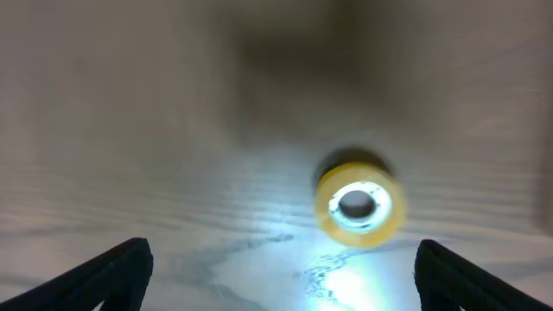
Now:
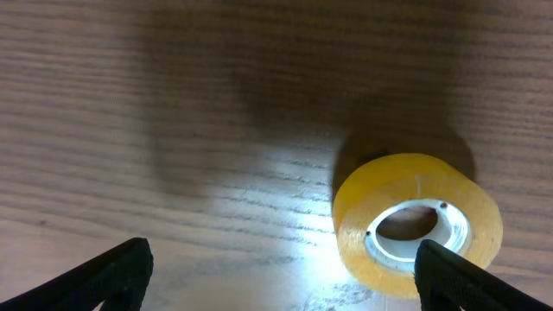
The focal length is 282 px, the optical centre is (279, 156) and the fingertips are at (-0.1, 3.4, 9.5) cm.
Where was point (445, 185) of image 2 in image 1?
[378, 176]
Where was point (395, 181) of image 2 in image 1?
[348, 172]
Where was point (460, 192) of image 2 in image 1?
[384, 182]
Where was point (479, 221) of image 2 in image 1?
[397, 201]
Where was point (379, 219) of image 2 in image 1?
[339, 196]
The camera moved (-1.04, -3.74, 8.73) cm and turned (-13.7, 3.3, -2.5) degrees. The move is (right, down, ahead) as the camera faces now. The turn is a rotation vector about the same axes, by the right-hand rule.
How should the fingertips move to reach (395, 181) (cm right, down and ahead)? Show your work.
Match in image 1: (348, 172)
Lens distortion: small
With the camera's turn undone = (348, 172) rotated by (13.7, -3.3, 2.5) degrees = (332, 107)
Shift in y = 107 - 181 = -74 px
Pixels from centre = 107 - 156 = -49 px
Depth = (focal length * move down - pixels from centre * move ahead) / shift = (282 * (-3.74) - (-49) * 8.73) / (-74) = (-1054.68 - (-427.77)) / (-74) = -626.91 / (-74) = 8.5 cm
Right of the camera = (x - centre x) * depth / focal length = (395 - 279) * 8.5 / 282 = 3.5 cm
Down from the camera = (y - centre y) * depth / focal length = (181 - 156) * 8.5 / 282 = 0.8 cm
From the fingertips = (right, down, depth) - fingertips = (3.5, 0.8, 8.5) - (-0.1, 3.4, 9.5) = (3.6, -2.6, -1.0) cm
Would the fingertips close on that exact spot? no
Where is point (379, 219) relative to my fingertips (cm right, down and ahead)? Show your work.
Match in image 1: (339, 196)
Lens distortion: small
With the camera's turn undone = (339, 196) rotated by (13.7, -3.3, 2.5) degrees = (322, 130)
Shift in y = 130 - 219 = -89 px
Pixels from centre = 130 - 156 = -26 px
Depth = (focal length * move down - pixels from centre * move ahead) / shift = (282 * (-3.74) - (-26) * 8.73) / (-89) = (-1054.68 - (-226.98)) / (-89) = -827.7 / (-89) = 9.3 cm
Right of the camera = (x - centre x) * depth / focal length = (379 - 279) * 9.3 / 282 = 3.3 cm
Down from the camera = (y - centre y) * depth / focal length = (219 - 156) * 9.3 / 282 = 2.1 cm
From the fingertips = (right, down, depth) - fingertips = (3.3, 2.1, 9.3) - (-0.1, 3.4, 9.5) = (3.4, -1.3, -0.2) cm
Would the fingertips close on that exact spot? maybe
